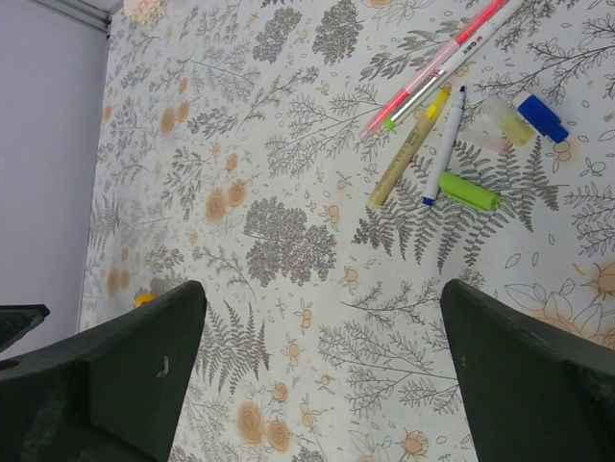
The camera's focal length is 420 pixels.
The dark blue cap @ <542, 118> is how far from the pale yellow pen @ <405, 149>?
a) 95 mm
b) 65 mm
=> a
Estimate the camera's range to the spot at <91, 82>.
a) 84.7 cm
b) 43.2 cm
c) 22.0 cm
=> a
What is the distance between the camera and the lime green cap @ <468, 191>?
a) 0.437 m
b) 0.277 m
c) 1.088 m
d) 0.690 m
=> b
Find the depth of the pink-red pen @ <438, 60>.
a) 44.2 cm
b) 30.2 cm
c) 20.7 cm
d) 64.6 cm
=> b
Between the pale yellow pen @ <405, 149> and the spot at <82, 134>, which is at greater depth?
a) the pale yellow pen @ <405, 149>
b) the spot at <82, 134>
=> b
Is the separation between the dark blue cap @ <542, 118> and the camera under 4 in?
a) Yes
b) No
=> b
